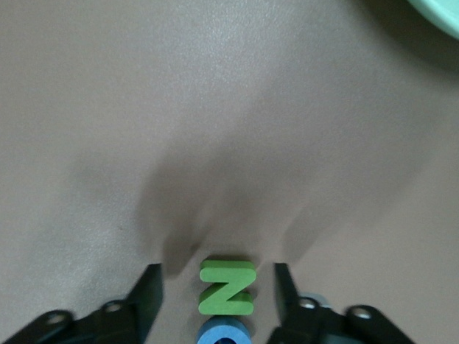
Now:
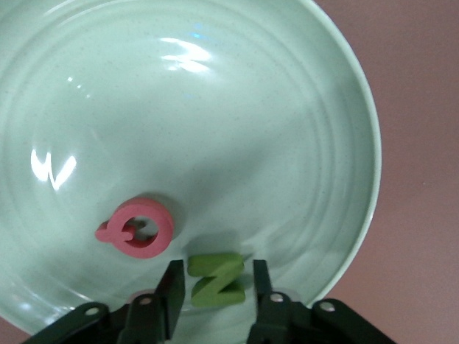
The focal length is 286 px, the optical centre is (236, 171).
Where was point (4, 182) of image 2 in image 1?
out of view
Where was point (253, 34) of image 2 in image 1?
out of view
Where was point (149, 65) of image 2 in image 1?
out of view
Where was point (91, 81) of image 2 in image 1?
out of view
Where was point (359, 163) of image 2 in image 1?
out of view
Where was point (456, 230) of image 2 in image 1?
out of view
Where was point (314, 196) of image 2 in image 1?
out of view
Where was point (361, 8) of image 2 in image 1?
out of view
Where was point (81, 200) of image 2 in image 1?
out of view
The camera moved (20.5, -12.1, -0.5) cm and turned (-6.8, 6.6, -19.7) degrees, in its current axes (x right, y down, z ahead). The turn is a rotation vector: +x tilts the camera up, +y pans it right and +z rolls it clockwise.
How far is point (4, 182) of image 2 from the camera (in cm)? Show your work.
Match in image 1: out of view, so can't triangulate
Depth: about 13.4 cm
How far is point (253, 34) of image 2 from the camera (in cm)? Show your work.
Match in image 1: out of view, so can't triangulate
Depth: about 12.5 cm
